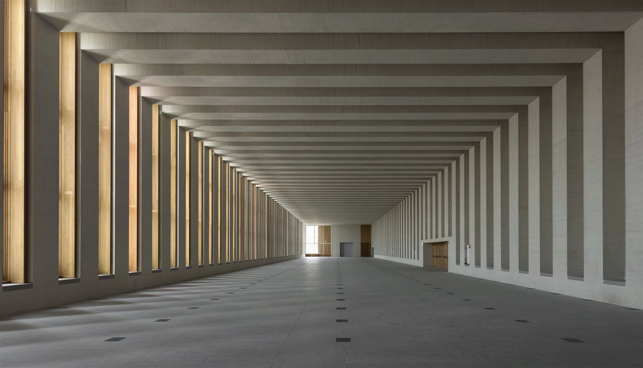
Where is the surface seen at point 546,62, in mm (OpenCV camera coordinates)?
(5161, -2797, 12109)

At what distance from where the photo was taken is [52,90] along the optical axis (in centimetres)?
1027

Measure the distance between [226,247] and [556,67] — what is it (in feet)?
60.2

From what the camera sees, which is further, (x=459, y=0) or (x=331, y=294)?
(x=331, y=294)

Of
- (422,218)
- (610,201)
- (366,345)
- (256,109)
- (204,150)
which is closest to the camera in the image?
(366,345)

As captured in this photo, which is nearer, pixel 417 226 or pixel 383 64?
pixel 383 64

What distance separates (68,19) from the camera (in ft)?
32.9

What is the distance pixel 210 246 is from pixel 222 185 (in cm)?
358

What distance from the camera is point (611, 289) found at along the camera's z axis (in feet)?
35.1

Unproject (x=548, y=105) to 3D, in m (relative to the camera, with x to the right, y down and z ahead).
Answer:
(6.37, -2.19, 14.78)

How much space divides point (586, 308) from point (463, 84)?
20.5ft

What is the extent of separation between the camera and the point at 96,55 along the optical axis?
11805mm

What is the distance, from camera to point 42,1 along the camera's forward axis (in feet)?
31.3

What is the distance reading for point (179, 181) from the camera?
18.7 metres

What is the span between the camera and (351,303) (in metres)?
10.7

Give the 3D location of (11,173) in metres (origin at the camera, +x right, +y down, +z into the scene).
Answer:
(-5.51, -0.18, 9.38)

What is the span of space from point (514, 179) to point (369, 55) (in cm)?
778

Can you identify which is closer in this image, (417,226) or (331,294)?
(331,294)

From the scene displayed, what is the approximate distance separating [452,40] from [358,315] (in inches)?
241

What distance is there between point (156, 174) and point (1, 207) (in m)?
7.69

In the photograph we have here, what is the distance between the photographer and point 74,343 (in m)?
6.34

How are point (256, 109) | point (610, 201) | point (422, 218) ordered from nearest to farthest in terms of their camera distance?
point (610, 201) → point (256, 109) → point (422, 218)

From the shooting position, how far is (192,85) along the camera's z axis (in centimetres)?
1379
